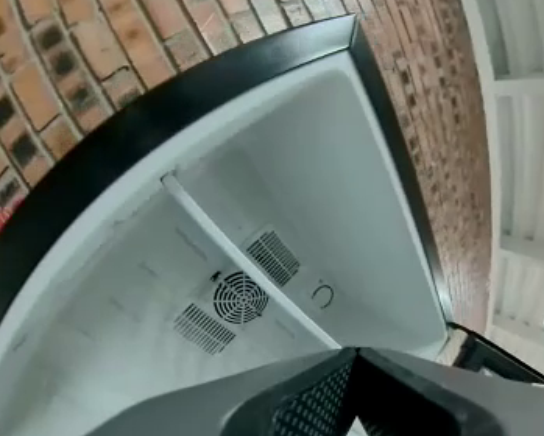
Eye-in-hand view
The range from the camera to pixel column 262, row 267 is 13.7 in.
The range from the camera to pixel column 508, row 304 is 72.5 in.
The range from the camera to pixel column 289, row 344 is 14.9 in.
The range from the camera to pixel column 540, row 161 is 36.5 in.
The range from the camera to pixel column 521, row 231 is 51.7 in.
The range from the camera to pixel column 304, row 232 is 13.5 in.
